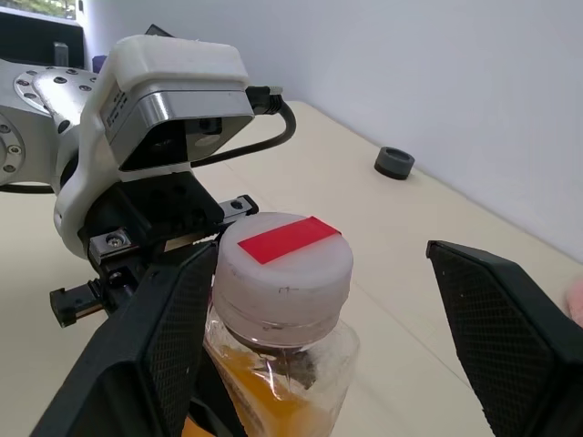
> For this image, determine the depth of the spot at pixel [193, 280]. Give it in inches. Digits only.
3.2
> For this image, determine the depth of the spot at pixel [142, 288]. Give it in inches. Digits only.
2.8
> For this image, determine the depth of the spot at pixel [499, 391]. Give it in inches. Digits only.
2.8
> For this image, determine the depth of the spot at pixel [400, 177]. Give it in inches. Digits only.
23.6
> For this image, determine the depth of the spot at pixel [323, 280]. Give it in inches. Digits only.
3.6
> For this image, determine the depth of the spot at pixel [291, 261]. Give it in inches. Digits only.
3.7
